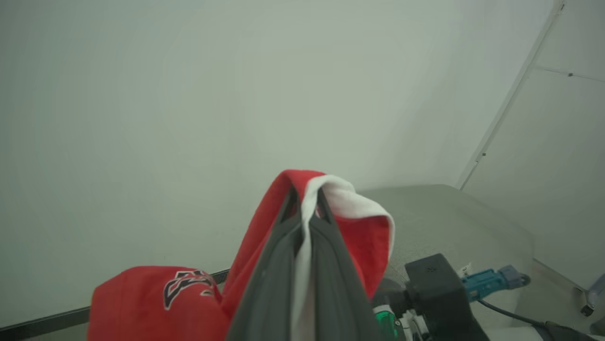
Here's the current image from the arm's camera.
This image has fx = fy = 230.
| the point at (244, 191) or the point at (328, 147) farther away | the point at (328, 147) |
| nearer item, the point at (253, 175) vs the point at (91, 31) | the point at (91, 31) |
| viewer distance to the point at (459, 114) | 111.3 cm |
